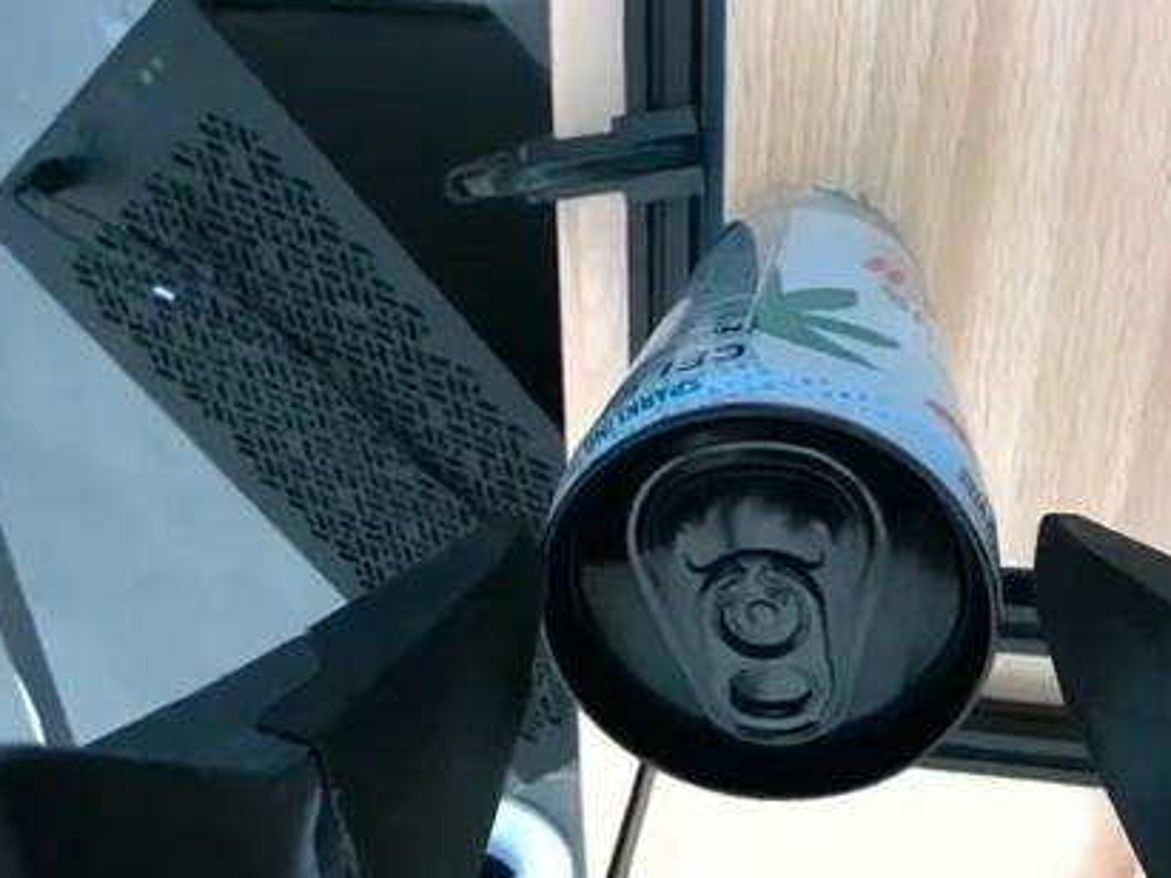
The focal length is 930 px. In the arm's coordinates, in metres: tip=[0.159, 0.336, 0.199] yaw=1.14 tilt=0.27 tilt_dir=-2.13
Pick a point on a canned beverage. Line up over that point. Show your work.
Canned beverage: at (773, 534)
Where the gripper would land: (789, 564)
Offset right in the picture ~ 0.000 m
Offset up in the picture ~ 0.008 m
Picture right, in the arm's axes = (cos(yaw), sin(yaw)) = (cos(1.14), sin(1.14)) = (0.418, 0.909)
Picture up, in the arm's axes = (-sin(yaw), cos(yaw)) = (-0.909, 0.418)
Move = offset right * picture right + offset up * picture up = 0.000 * (0.418, 0.909) + 0.008 * (-0.909, 0.418) = (-0.007, 0.003) m
New position = tip + move = (0.159, 0.336) + (-0.007, 0.003) = (0.152, 0.339) m
Length of the move = sqrt((-0.007)**2 + 0.003**2) = 0.008 m
Already lined up (within 0.02 m)? 0.008 < 0.02, so yes
